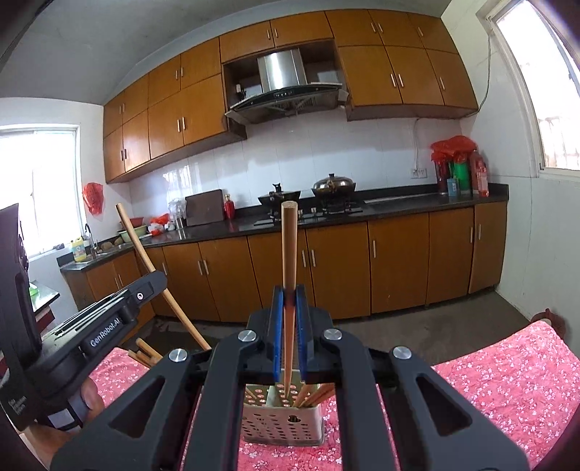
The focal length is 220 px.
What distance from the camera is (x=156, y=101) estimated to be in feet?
4.960

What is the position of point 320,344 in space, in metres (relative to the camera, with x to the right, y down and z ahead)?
(0.011, 0.039, 0.073)

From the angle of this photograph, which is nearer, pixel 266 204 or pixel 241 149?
pixel 266 204

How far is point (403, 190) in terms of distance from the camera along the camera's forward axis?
1.710 m

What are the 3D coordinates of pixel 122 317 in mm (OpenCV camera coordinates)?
(-109, 54, 109)

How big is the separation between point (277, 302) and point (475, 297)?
1961 mm

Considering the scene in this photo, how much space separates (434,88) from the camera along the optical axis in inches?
45.11

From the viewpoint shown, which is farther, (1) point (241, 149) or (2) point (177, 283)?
(1) point (241, 149)

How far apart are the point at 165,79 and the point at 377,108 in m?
1.857

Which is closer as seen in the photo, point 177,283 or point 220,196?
point 177,283

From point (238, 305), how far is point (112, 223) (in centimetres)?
176.7

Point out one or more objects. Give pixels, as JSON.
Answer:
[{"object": "red floral cloth", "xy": [507, 391]}]

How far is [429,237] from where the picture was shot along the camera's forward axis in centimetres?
123.7

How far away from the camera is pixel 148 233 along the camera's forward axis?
2090 mm

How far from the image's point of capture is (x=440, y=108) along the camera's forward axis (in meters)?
1.235

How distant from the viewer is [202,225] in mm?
1972

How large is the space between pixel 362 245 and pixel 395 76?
4.163ft

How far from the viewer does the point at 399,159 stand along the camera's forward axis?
5.489ft
